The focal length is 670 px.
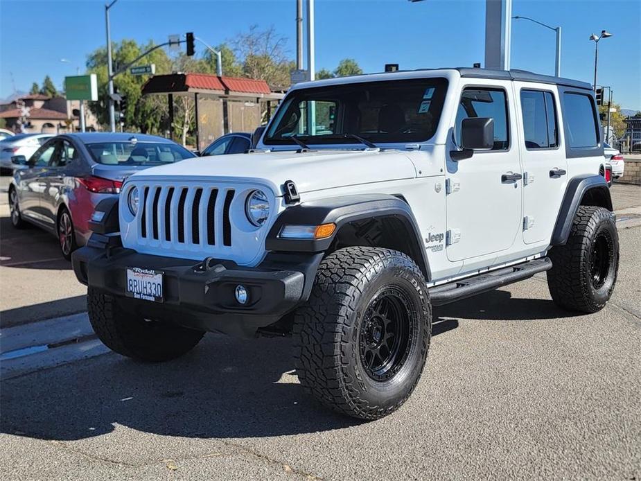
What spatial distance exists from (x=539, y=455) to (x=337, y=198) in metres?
1.65

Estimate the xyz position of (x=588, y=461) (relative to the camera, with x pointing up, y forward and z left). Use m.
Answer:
(-1.05, 3.16, -1.27)

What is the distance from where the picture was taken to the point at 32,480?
312cm

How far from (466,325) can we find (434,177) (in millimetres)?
1799

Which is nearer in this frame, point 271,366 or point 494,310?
point 271,366

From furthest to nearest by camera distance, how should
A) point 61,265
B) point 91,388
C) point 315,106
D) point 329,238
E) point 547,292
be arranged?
point 61,265 > point 547,292 > point 315,106 > point 91,388 > point 329,238

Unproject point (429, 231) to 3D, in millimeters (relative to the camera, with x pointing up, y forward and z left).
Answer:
(55, 4215, -686)

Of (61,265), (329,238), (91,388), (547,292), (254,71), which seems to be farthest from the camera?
(254,71)

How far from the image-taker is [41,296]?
257 inches

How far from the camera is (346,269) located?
135 inches

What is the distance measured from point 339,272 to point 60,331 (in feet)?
10.2

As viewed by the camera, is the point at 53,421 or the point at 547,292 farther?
the point at 547,292

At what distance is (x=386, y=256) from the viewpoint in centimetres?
365

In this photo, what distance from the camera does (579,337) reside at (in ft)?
17.1

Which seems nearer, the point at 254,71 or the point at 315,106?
the point at 315,106

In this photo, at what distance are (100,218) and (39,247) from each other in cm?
552

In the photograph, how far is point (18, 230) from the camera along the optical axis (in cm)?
1050

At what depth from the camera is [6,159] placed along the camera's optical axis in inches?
912

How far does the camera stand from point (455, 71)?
461cm

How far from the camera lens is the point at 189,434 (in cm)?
358

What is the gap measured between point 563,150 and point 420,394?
2.70 meters

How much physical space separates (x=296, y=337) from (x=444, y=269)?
1399 millimetres

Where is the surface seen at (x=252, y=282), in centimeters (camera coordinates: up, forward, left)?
(-20, 324, 33)
